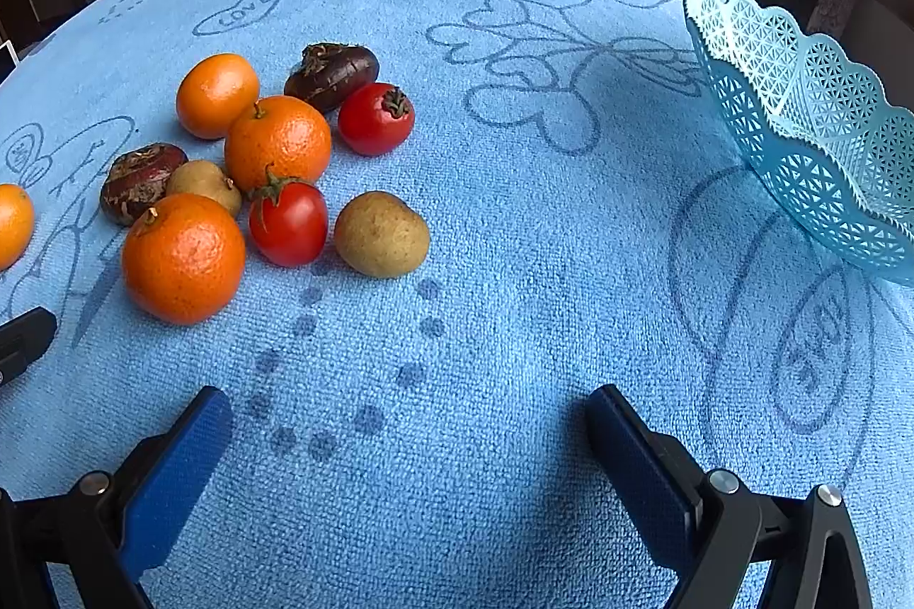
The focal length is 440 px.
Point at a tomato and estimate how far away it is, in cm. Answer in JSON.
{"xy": [289, 223], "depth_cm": 12.5}
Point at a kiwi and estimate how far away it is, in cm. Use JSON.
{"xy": [381, 234], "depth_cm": 12.0}
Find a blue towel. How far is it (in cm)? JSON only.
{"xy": [481, 514], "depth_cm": 9.0}
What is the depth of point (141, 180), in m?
0.140
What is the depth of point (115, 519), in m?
0.057
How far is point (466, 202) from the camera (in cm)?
14.9
